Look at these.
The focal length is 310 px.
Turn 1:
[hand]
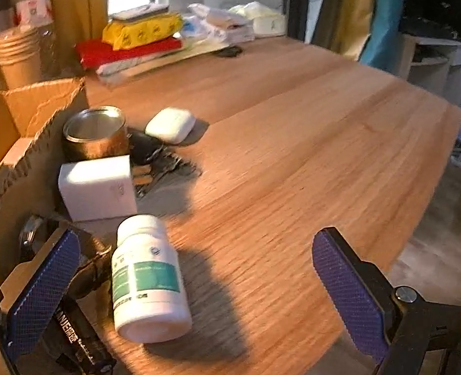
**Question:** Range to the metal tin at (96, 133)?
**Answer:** 23.0 cm.

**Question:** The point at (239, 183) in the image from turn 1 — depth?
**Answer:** 28.1 cm.

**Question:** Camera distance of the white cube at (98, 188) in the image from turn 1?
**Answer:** 21.3 cm.

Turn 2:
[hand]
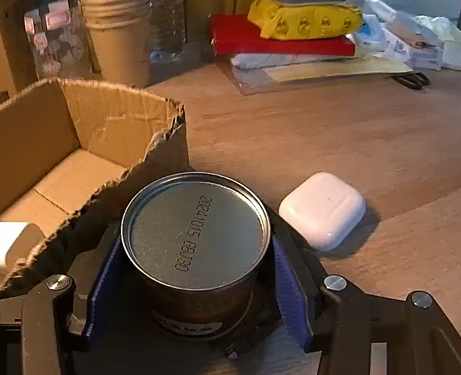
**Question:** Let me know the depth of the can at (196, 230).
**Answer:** 10.8 cm.

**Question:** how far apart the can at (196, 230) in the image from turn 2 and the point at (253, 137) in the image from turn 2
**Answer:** 16.3 cm.

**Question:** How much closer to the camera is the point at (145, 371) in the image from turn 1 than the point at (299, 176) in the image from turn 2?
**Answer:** 7.3 cm.

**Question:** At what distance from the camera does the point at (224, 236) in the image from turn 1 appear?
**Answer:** 23.7 cm.

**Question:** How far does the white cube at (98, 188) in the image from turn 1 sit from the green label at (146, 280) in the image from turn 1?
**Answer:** 9.1 cm.

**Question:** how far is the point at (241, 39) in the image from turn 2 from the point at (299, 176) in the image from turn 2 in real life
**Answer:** 18.9 cm.

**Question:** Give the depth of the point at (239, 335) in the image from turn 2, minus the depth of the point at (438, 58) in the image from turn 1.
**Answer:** -96.8 cm.

